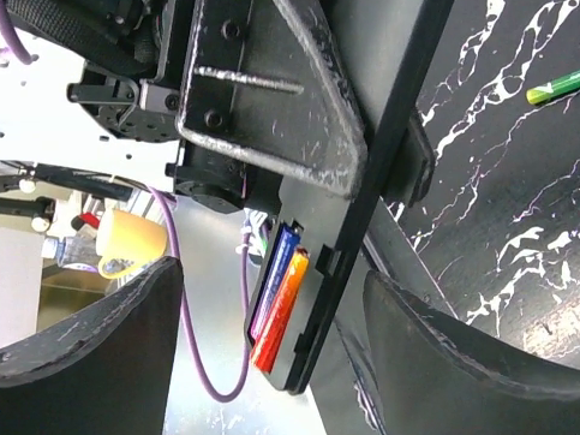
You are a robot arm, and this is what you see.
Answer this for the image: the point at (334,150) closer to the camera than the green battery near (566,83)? Yes
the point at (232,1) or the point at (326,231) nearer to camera The point at (326,231) is nearer.
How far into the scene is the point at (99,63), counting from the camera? Somewhere near 0.225 m.
